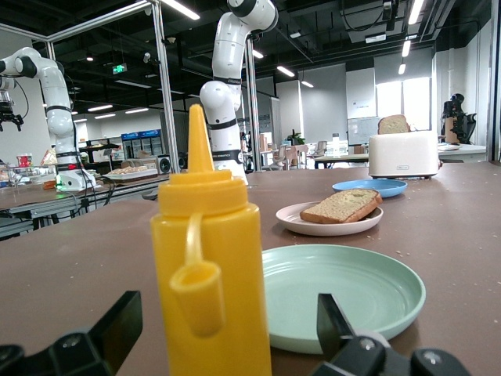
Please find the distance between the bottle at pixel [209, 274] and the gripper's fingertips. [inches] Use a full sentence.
Right now, the bottle at pixel [209, 274] is 2.4 in from the gripper tips.

